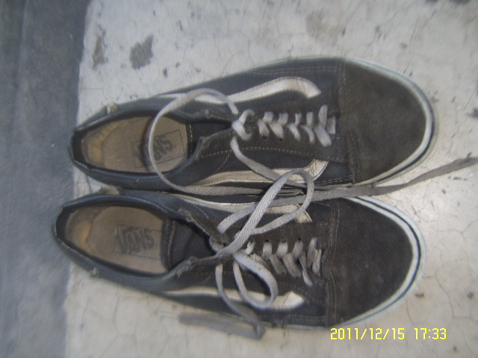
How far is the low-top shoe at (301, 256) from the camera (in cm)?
40.1
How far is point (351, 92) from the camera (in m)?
0.352
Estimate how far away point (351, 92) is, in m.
0.352
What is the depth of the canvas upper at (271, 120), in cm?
40.2
